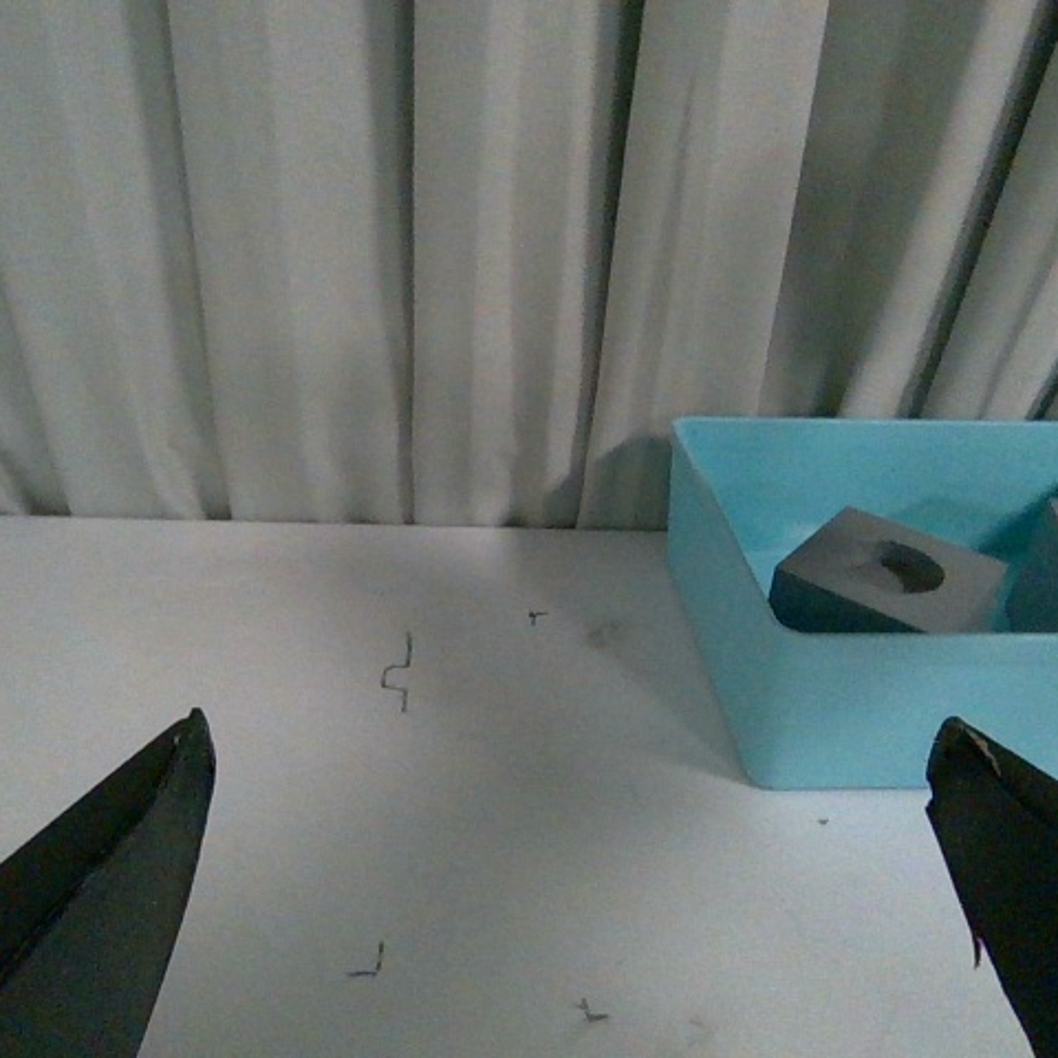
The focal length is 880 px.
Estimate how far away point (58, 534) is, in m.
0.636
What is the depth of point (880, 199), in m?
0.529
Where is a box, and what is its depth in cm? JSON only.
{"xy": [829, 710], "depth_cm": 40.2}
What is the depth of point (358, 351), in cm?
57.5
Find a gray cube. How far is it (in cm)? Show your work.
Pixel: (867, 574)
Opposite edges: (786, 557), (989, 619)
Apparent size = √((989 - 786)² + (619 - 557)²) = 212 px
Actual size ≈ 10.2 cm
Distance = focal length × actual size / apparent size = 880 × 10.2 / 212 = 42.3 cm
